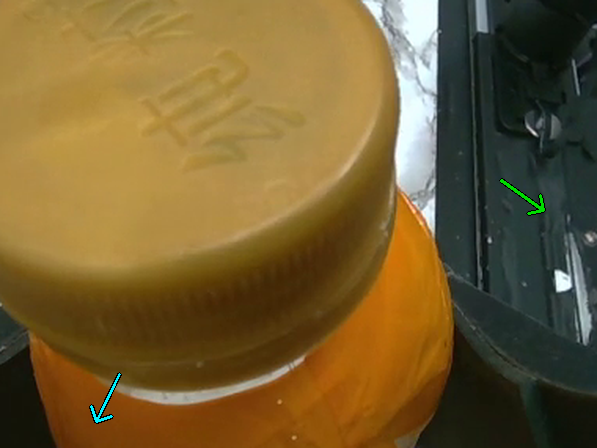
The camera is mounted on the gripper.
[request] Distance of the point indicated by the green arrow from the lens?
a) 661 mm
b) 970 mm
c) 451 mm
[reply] c)
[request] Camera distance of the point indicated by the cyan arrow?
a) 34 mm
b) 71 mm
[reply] b)
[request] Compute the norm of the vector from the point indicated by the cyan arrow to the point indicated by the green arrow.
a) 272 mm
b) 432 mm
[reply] b)
